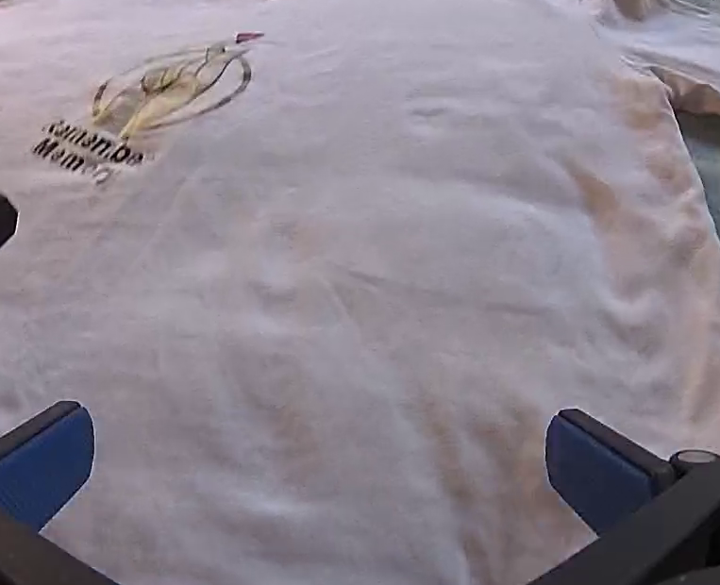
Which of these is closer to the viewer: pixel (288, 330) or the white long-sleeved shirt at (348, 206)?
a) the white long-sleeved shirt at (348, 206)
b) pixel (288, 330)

b

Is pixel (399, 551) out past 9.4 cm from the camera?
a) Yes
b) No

a

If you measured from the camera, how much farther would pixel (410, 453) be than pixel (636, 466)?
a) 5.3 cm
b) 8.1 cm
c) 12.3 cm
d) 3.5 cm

b

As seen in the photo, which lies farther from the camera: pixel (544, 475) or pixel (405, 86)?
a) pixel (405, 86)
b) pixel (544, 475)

a

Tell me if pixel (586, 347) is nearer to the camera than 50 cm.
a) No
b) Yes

b

